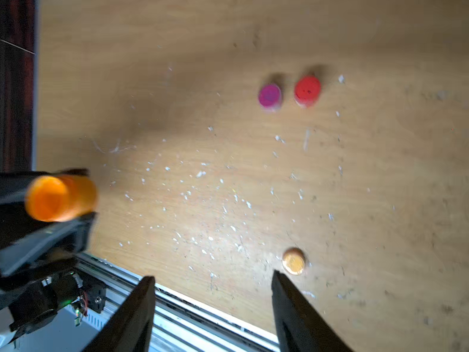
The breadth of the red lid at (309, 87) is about 1.2 in.
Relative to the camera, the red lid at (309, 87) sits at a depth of 10.4 in.
